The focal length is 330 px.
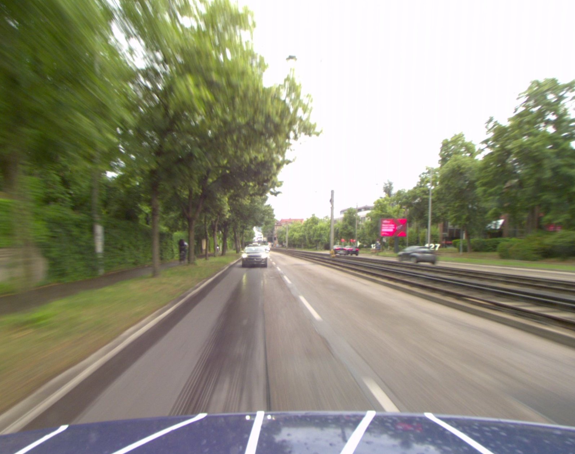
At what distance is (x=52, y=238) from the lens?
990cm

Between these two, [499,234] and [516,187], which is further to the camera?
[499,234]

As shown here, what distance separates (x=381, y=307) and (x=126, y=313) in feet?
19.3

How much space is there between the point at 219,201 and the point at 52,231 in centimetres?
1179

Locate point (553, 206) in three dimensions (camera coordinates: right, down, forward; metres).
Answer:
(21.34, -1.53, 28.67)

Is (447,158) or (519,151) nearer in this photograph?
(519,151)

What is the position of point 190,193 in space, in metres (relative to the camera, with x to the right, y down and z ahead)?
(-5.73, -1.90, 18.64)

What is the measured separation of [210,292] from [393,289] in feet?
20.0

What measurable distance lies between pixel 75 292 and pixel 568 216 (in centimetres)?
3362

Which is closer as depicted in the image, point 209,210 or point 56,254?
point 56,254

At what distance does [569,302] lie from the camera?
8.51 m

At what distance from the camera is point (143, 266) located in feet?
60.3

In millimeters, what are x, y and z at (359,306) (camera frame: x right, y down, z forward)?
(1761, 2018, 8298)

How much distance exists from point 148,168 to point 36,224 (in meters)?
3.75

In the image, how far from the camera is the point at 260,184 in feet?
67.7

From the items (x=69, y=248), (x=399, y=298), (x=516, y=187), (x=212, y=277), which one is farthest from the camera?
(x=516, y=187)

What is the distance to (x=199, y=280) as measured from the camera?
1284cm

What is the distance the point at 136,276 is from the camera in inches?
550

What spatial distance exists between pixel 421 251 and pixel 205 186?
17.1 meters

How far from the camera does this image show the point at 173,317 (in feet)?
24.0

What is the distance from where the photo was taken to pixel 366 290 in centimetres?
1092

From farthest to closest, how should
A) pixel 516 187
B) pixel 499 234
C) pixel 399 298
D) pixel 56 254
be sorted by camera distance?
pixel 499 234
pixel 516 187
pixel 56 254
pixel 399 298

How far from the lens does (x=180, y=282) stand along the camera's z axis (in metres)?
11.6
